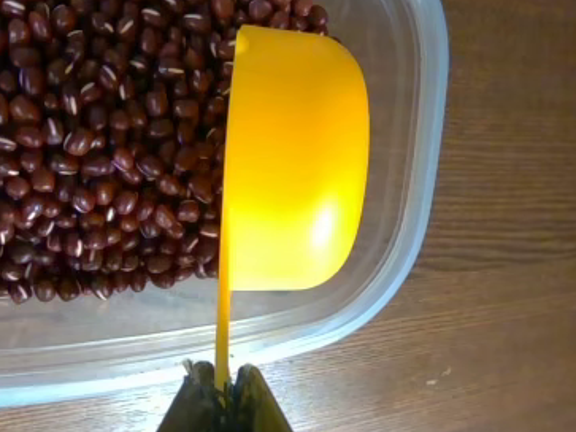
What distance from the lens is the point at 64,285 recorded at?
0.138m

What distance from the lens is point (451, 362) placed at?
30.1 centimetres

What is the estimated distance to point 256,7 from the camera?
0.150m

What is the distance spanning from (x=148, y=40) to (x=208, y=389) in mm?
99

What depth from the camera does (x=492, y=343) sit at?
12.37 inches

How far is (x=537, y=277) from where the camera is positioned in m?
0.318

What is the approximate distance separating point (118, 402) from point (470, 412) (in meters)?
0.214

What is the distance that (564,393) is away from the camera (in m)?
0.365

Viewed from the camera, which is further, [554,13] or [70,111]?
[554,13]

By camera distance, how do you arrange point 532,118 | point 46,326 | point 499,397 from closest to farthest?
point 46,326, point 532,118, point 499,397

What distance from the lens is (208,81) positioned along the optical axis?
0.488 ft

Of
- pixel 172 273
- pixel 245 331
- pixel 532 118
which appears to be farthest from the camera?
pixel 532 118

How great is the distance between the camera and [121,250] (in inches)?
5.70

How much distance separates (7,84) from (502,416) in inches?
13.20

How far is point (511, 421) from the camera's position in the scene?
34.4cm

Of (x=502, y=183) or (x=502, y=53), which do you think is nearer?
(x=502, y=53)

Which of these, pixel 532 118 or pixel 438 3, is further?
pixel 532 118

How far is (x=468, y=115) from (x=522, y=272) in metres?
0.106

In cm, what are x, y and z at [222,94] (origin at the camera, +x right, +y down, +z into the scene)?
(-2.0, -3.7, 15.3)

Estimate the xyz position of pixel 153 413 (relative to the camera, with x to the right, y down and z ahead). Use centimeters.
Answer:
(-5.8, 8.4, 21.5)

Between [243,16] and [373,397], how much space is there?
0.682ft

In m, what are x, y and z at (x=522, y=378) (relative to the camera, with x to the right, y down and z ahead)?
(0.144, 0.100, 0.338)
